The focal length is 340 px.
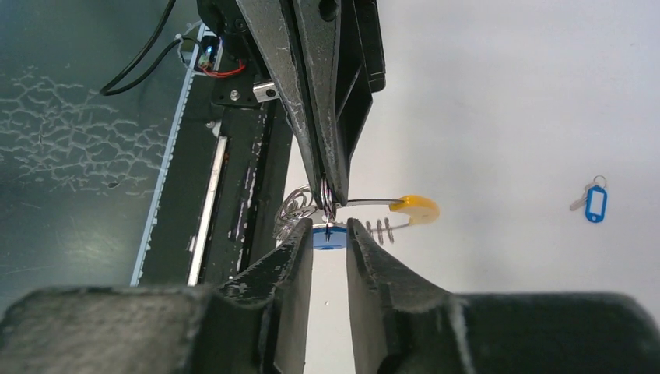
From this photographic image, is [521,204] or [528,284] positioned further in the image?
[521,204]

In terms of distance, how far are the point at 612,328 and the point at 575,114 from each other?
541 mm

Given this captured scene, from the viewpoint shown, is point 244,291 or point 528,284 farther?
point 528,284

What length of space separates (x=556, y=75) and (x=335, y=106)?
1.581 ft

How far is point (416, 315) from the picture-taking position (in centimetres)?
3.8

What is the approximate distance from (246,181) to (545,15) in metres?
0.516

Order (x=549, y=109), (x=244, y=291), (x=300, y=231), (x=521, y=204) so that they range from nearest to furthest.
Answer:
(x=244, y=291) → (x=300, y=231) → (x=521, y=204) → (x=549, y=109)

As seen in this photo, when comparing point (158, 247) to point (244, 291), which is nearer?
point (244, 291)

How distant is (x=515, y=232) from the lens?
41.4 cm

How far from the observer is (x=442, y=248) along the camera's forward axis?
16.13 inches

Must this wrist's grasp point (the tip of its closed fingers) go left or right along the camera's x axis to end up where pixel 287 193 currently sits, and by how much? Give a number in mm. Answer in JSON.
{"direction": "left", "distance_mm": 57}

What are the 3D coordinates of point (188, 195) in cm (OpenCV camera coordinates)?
(-18.6, 1.1, 43.1)

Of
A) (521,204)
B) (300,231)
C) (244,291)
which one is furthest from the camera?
(521,204)

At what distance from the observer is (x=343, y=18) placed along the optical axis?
0.519 feet

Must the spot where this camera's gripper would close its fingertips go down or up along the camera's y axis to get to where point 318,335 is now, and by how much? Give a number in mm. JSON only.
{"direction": "down", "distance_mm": 153}

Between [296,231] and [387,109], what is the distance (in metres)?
0.376

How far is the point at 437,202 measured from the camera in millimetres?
427

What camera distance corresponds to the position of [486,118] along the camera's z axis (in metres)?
0.461

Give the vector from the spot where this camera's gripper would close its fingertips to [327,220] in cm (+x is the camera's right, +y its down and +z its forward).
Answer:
(-0.1, -0.2, 0.1)

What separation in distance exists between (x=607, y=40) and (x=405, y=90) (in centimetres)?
31.8

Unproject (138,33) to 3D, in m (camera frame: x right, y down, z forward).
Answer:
(-0.299, -0.236, 0.508)

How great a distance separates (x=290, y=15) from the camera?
0.462 feet

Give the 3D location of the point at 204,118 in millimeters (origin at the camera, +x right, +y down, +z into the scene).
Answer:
(-178, -95, 463)

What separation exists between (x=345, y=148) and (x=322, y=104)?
32mm

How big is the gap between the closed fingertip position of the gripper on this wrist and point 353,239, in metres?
0.035

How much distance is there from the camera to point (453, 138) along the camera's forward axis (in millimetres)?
453

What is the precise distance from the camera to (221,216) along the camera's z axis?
425 millimetres
